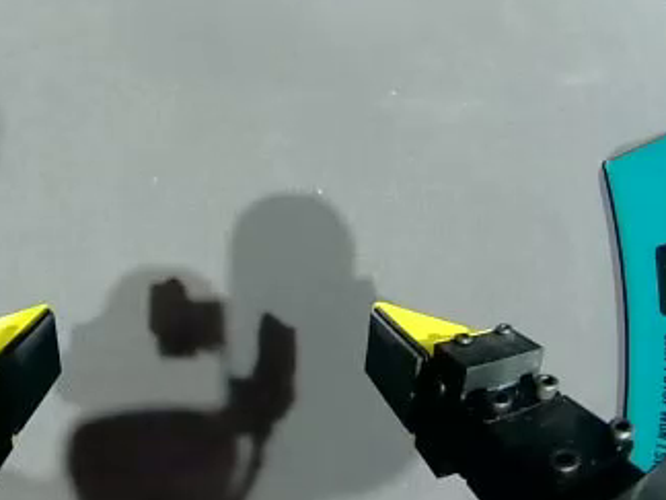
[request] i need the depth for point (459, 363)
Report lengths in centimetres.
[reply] 7.8 centimetres
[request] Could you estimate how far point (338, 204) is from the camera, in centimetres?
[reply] 26.6 centimetres
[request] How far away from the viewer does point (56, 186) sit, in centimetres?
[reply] 22.2 centimetres
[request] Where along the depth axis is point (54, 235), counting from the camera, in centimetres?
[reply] 22.0 centimetres
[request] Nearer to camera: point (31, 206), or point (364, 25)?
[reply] Point (31, 206)
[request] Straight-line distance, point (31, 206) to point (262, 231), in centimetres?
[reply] 14.3 centimetres
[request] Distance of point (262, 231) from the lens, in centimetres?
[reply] 25.3 centimetres
